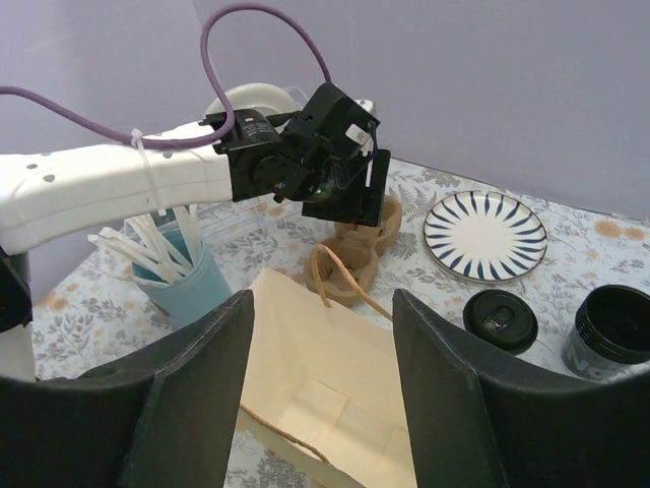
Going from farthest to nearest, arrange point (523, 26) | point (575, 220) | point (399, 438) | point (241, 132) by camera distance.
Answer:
point (575, 220) > point (523, 26) > point (399, 438) > point (241, 132)

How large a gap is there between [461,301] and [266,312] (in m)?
0.362

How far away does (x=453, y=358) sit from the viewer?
0.275 feet

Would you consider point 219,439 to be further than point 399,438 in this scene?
No

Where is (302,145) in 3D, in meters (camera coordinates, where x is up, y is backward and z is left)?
(0.100, -0.391, 0.023)

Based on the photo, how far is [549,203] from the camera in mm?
734

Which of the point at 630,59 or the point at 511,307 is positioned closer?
the point at 511,307

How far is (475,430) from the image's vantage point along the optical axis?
67mm

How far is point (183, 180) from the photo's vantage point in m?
0.336

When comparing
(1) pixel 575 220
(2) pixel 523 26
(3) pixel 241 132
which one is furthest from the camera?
(1) pixel 575 220

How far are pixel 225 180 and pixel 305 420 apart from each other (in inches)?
14.18

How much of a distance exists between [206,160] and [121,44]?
602 millimetres

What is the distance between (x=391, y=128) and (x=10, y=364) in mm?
732

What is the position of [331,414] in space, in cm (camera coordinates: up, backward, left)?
(-22.8, -54.8, -0.9)

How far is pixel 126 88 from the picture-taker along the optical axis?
0.792 meters

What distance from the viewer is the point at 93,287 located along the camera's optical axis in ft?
2.428

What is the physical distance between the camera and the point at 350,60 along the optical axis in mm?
775

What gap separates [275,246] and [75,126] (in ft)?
1.413

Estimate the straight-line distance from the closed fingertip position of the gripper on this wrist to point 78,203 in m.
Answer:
0.251

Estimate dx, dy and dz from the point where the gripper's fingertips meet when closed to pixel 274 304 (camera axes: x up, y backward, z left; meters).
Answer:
(-0.036, -0.246, 0.049)

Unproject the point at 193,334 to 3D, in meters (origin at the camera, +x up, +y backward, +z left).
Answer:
(-0.022, -0.099, 0.033)

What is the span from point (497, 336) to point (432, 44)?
49.2 cm

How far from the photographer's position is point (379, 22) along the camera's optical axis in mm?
692

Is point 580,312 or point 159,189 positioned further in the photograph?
point 580,312

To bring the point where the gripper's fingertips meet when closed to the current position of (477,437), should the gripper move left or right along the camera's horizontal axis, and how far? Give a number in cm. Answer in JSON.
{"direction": "right", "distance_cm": 2.7}

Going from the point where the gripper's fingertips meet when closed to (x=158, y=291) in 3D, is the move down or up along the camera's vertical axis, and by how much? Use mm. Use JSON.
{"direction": "down", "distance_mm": 38}

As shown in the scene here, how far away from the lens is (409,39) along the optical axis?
0.685 metres
